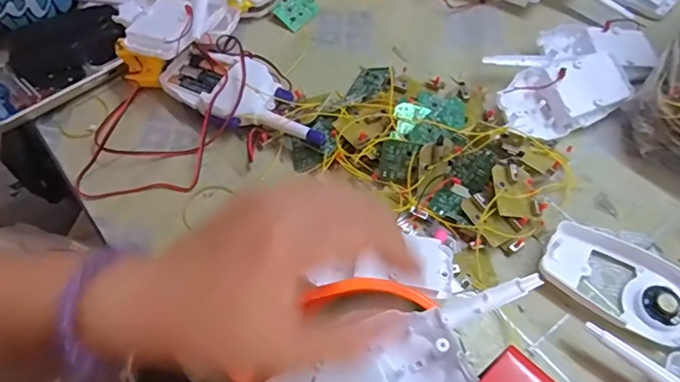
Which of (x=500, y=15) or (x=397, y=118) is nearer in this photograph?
(x=397, y=118)

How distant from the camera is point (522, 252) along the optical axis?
37.6 centimetres

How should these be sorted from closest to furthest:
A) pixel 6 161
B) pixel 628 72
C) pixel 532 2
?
pixel 628 72 < pixel 532 2 < pixel 6 161

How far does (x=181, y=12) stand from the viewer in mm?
428

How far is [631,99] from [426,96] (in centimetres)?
17.4

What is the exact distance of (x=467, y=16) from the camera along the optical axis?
50.9cm

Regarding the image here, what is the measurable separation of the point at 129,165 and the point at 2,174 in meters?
0.52

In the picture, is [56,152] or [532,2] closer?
[56,152]

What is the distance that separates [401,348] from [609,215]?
225mm

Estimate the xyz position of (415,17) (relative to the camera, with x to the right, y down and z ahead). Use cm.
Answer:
(7.6, -17.6, 51.1)

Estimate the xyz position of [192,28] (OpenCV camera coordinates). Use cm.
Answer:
(-12.2, -13.3, 40.2)

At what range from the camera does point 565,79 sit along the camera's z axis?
16.84 inches

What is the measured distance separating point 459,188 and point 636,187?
14.4 centimetres

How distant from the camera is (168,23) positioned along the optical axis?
42.3 cm

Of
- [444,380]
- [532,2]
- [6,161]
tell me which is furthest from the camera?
[6,161]

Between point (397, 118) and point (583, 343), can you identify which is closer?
point (583, 343)

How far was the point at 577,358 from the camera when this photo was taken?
13.33 inches

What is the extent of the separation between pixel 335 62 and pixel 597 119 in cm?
24.0

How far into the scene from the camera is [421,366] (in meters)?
0.27

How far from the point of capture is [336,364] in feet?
0.85

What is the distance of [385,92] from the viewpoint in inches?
17.64

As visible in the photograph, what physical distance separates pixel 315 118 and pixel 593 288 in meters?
0.25

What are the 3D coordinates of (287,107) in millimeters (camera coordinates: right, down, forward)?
(-48, -74, 442)
